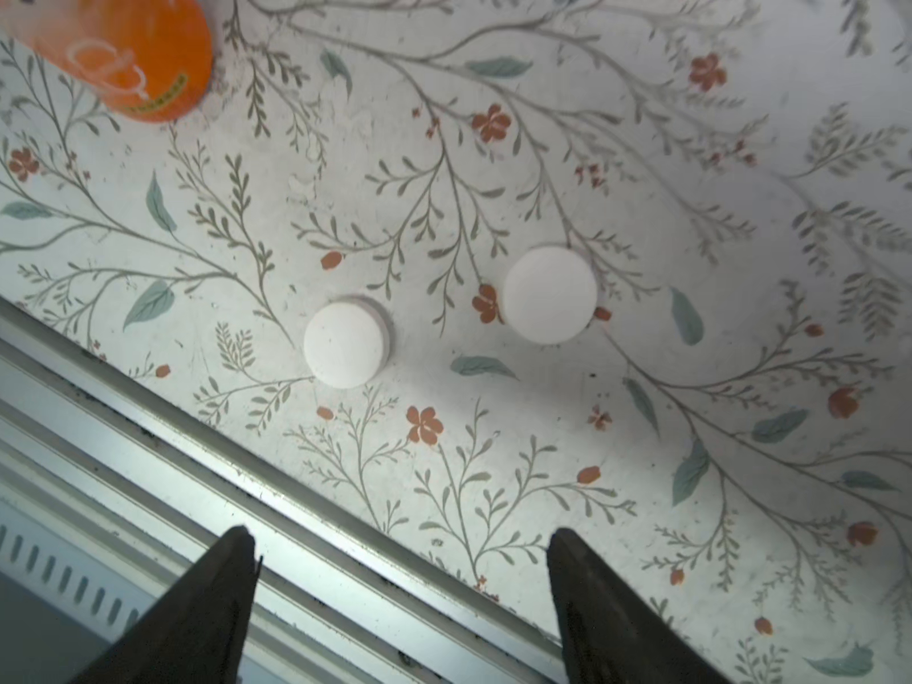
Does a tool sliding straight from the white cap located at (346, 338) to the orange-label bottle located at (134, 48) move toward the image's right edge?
no
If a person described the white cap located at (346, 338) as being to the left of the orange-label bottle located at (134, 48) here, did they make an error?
yes
